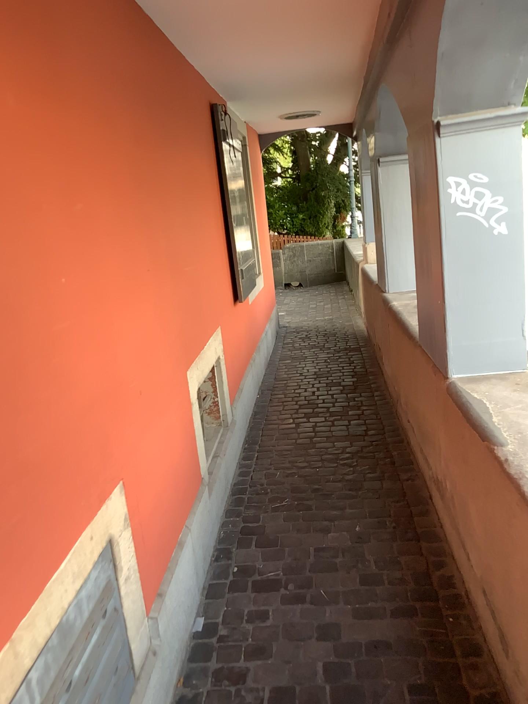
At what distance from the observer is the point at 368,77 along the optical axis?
3.86 meters

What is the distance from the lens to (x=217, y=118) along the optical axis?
3.69m

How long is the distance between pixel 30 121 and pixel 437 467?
6.44 ft

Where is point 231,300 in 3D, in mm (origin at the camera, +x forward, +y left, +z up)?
(3850, 224, 329)

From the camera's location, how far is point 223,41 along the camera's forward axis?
109 inches

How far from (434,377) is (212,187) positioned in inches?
70.1

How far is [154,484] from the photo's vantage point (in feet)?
6.23

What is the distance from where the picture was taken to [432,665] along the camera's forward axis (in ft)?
5.94

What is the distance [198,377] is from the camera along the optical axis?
2.74m

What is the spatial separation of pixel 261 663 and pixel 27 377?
1307 millimetres

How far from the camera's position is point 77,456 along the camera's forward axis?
134cm

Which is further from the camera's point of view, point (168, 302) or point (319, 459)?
point (319, 459)

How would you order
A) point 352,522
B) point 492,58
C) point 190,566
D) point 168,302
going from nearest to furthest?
point 492,58, point 190,566, point 168,302, point 352,522

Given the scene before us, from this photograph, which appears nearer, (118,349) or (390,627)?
(118,349)

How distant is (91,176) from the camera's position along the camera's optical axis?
158cm

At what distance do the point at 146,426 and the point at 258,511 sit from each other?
1152mm

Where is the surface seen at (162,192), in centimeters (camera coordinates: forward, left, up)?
(235, 41, 63)

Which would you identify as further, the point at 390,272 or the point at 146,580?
the point at 390,272

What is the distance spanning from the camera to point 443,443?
7.58 feet

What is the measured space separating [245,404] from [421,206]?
2.42 metres

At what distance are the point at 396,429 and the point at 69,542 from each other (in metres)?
2.65

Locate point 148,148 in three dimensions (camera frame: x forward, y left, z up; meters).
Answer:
(2.19, 0.43, 0.75)

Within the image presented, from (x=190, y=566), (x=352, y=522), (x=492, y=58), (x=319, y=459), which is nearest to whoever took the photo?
(x=492, y=58)
